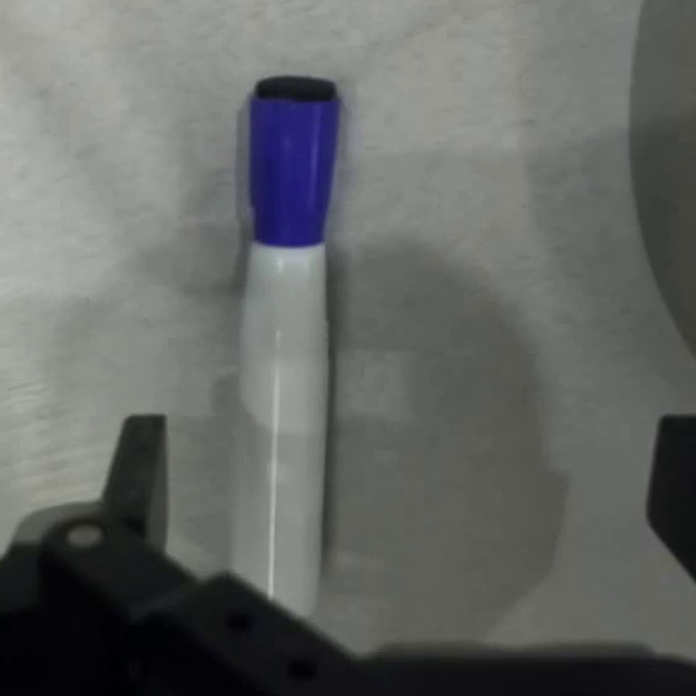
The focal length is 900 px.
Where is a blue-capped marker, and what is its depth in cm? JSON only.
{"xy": [295, 108], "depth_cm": 17.2}
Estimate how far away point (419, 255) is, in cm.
20.4
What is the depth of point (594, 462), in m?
0.23
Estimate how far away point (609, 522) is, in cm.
23.5
